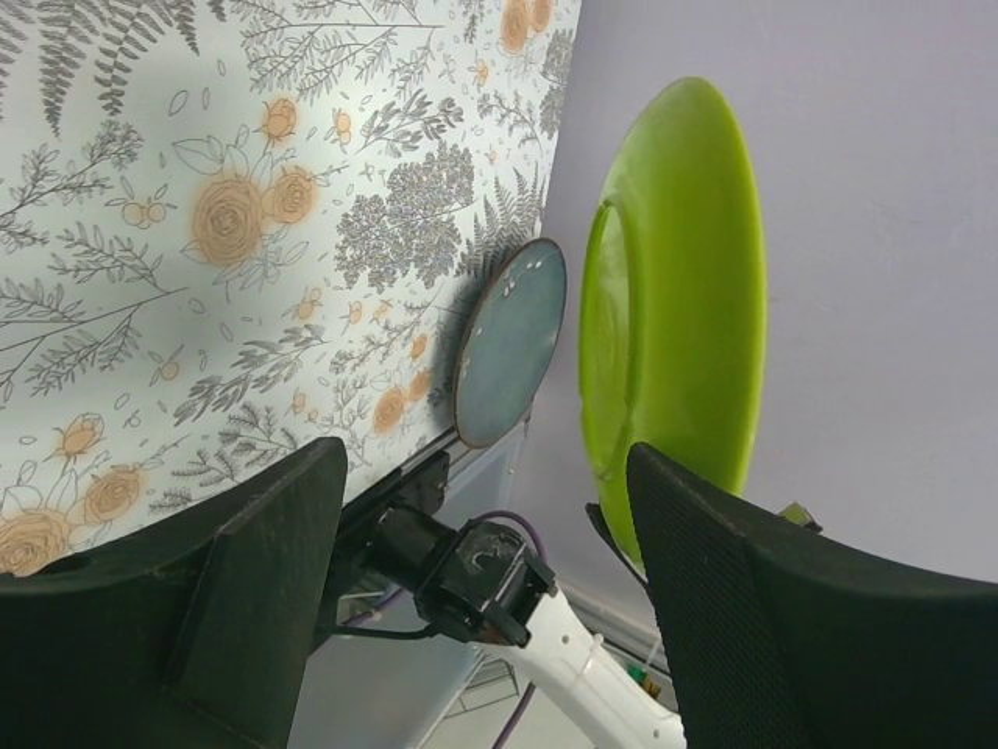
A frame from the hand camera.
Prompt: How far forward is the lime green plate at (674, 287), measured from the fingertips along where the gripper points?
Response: approximately 2.5 cm

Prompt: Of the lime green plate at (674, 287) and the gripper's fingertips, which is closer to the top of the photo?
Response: the lime green plate at (674, 287)

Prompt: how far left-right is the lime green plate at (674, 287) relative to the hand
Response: 4.5 cm right

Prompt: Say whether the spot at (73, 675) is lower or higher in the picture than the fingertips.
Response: lower

